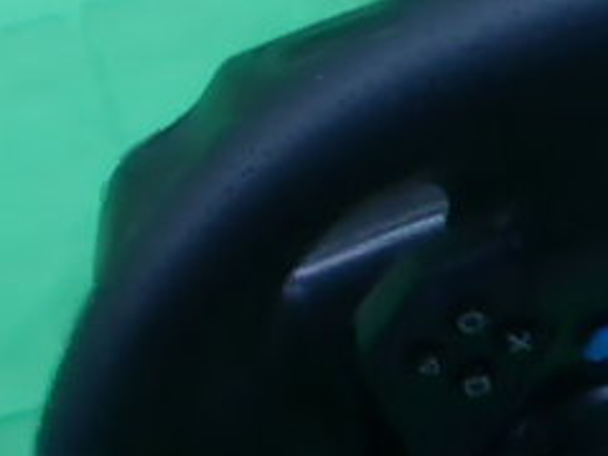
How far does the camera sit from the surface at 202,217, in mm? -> 223 millimeters
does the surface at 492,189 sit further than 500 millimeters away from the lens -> no
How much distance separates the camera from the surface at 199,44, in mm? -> 531 millimeters
